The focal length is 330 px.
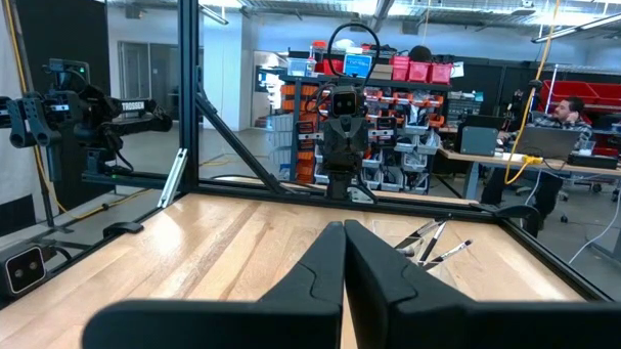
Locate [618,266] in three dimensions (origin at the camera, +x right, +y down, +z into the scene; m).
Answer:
(2.165, 0.648, 2.322)

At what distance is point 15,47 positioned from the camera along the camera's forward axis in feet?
6.672

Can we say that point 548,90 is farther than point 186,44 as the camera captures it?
Yes

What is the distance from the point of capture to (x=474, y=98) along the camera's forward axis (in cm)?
370.3

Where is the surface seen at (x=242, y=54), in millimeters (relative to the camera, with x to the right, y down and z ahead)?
(-998, -1770, 4893)

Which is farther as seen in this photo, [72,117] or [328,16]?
[328,16]

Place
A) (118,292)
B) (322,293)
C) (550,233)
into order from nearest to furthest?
1. (322,293)
2. (118,292)
3. (550,233)

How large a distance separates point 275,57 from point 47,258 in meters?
4.896

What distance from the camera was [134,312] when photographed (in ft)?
0.115

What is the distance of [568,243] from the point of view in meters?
2.619

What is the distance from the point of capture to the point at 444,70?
82.17 inches

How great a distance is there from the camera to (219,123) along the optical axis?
29.06 inches

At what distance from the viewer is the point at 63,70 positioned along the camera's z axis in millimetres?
628

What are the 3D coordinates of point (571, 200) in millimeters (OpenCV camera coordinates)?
(2906, 285, 3674)

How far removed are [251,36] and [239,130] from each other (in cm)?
139.7

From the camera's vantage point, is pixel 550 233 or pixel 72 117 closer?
pixel 72 117

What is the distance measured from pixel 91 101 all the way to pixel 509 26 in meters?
5.111

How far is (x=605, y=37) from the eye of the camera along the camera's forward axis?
14.277ft

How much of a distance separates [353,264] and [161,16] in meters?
5.382

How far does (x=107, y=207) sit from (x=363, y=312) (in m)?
3.171

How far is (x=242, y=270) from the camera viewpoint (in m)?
0.471

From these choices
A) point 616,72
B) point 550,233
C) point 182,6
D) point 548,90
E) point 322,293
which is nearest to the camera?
point 322,293

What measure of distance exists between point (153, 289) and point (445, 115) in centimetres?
219.1
